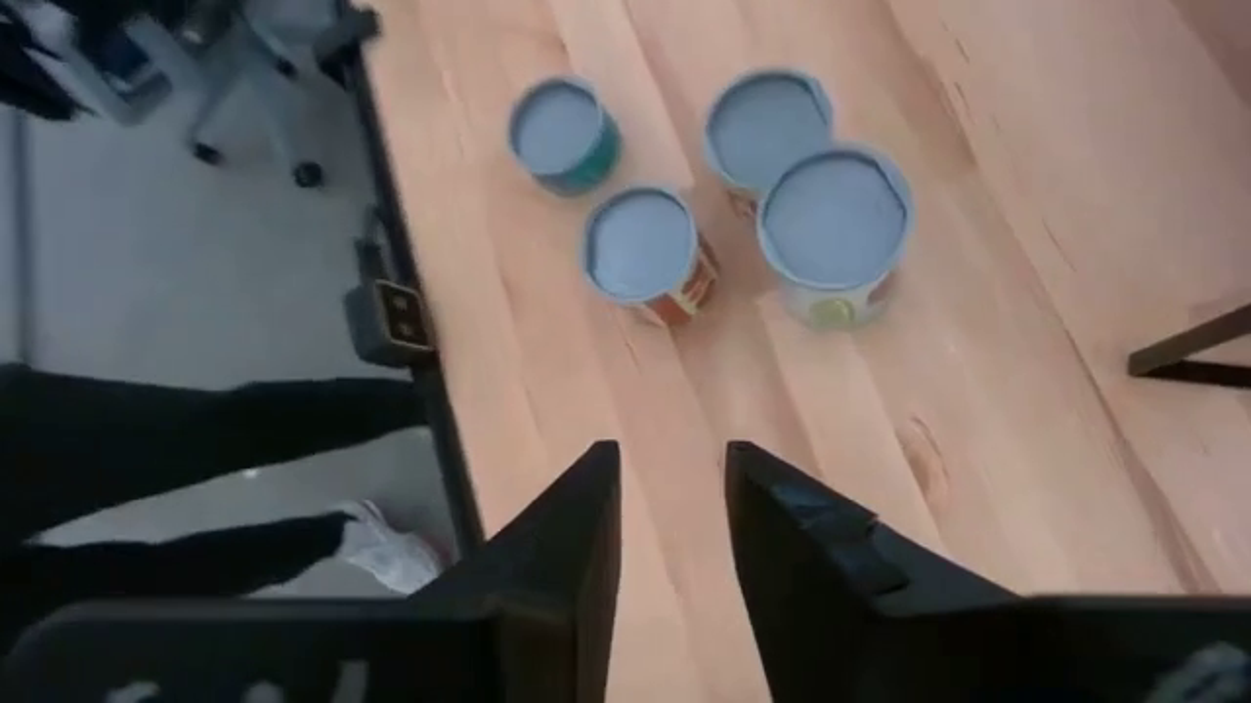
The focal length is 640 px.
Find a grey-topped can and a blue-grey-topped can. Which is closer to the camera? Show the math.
Grey-topped can: pixel (771, 116), depth ≈ 31.7 cm
Blue-grey-topped can: pixel (561, 127), depth ≈ 38.7 cm
Depths: 31.7 < 38.7
Closer to the camera: grey-topped can
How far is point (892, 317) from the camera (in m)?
0.332
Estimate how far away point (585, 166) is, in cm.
38.2
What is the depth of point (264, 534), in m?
1.116
